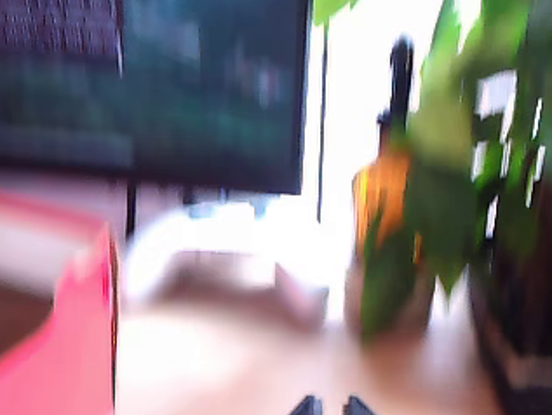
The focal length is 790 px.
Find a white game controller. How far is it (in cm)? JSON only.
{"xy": [201, 239], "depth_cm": 57.4}
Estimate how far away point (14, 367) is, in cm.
34.0
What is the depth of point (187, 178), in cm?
44.5
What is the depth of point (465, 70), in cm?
40.3
